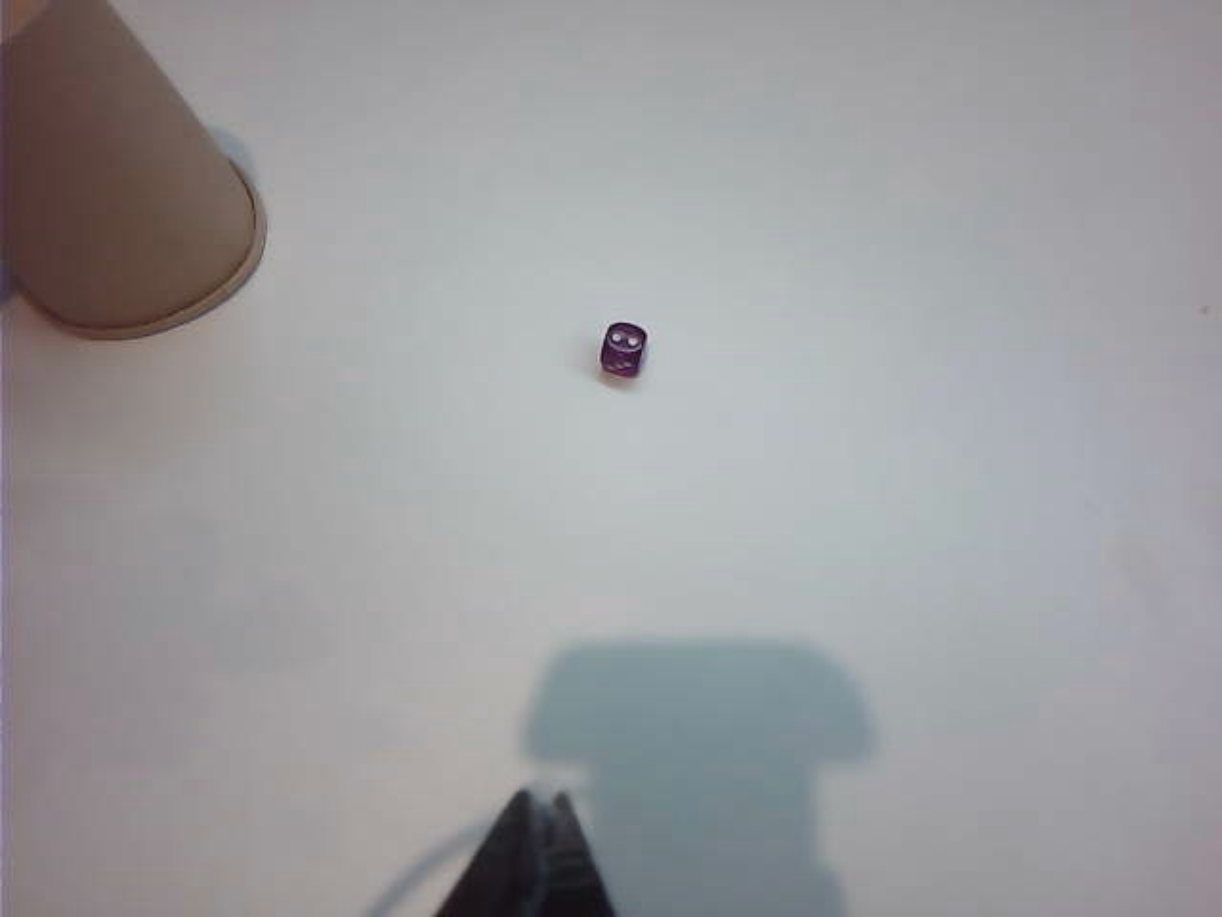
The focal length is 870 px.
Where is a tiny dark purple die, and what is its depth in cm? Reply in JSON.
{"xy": [625, 348], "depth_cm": 25.4}
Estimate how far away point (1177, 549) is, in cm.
24.9
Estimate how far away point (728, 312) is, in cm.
27.4
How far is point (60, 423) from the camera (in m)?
0.253
